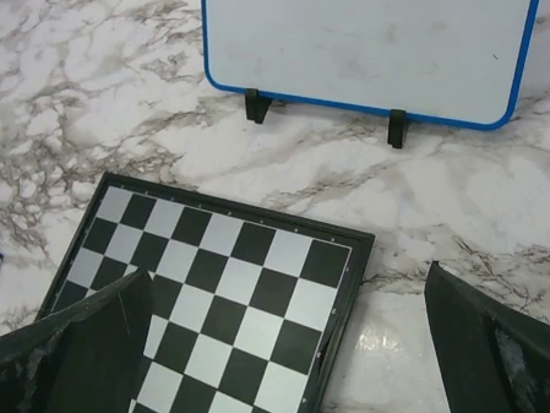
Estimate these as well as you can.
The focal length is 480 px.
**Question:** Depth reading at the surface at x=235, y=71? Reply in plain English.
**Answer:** 0.484 metres, roughly.

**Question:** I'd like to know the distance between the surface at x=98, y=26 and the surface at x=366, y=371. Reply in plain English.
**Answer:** Estimated: 0.592 metres.

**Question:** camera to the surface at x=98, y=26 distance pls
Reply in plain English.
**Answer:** Roughly 0.692 metres from the viewpoint.

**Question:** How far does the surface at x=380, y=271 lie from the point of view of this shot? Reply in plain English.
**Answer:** I'd estimate 0.394 metres.

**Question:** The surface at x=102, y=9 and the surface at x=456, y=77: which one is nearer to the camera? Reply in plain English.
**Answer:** That would be the surface at x=456, y=77.

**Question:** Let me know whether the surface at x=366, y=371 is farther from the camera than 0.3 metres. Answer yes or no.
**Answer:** yes

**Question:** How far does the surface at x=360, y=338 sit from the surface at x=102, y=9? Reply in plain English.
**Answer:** About 0.594 metres, straight-line.

